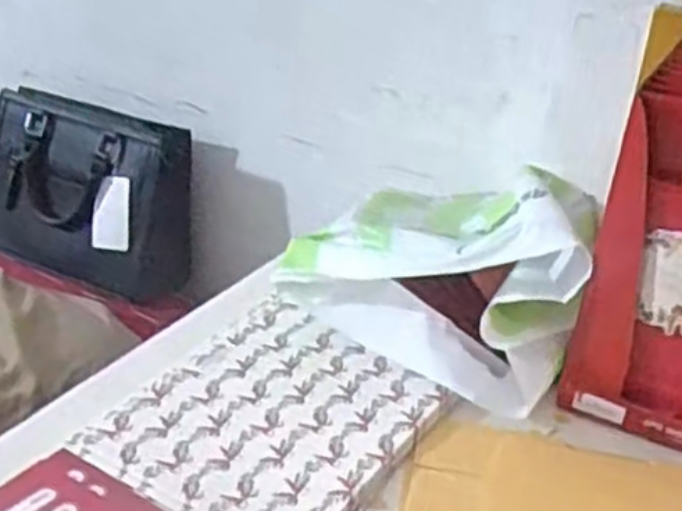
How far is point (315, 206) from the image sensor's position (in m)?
1.043

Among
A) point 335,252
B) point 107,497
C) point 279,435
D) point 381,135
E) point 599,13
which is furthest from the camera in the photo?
point 381,135

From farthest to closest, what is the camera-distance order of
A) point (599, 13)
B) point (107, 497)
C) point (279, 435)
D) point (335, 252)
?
point (599, 13) > point (335, 252) > point (279, 435) > point (107, 497)

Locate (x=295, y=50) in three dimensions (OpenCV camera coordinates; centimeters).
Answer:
(-5.2, -23.1, 102.9)

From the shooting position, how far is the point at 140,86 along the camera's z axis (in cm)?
110.1

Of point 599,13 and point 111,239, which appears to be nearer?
point 599,13

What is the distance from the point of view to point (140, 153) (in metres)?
1.044

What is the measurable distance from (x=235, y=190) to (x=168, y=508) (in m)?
0.611

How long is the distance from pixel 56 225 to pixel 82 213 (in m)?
0.037

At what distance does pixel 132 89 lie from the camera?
1.106 metres

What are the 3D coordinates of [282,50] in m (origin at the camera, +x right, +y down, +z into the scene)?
(-0.066, -0.233, 1.038)

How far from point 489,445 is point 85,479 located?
272 millimetres

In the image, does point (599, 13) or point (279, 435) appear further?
point (599, 13)

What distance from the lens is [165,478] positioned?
57.6cm

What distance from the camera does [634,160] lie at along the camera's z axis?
601 millimetres

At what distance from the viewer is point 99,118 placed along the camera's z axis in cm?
106.8

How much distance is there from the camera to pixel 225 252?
1.142 metres

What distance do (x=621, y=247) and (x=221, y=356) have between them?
0.988 ft

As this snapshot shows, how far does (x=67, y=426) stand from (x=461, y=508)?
269 millimetres

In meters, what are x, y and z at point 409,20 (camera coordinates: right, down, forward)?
(0.069, -0.240, 0.936)

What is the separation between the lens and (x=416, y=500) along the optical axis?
1.912 feet

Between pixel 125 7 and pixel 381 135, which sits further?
pixel 125 7

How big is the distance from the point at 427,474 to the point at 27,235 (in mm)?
686
